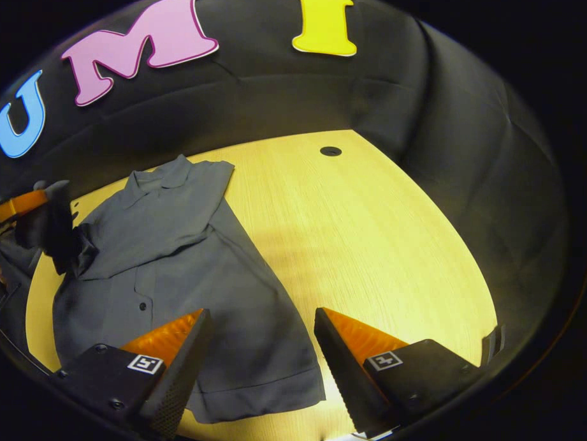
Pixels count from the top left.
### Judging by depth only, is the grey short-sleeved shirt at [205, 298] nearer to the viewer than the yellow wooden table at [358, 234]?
Yes.

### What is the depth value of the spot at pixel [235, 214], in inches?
13.6 inches.

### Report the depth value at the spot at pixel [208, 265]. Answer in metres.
0.266 metres.

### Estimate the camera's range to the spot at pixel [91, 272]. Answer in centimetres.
22.6 centimetres.

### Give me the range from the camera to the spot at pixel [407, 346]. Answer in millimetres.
73 millimetres.

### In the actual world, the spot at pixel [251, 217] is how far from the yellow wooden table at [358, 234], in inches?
7.0 inches.

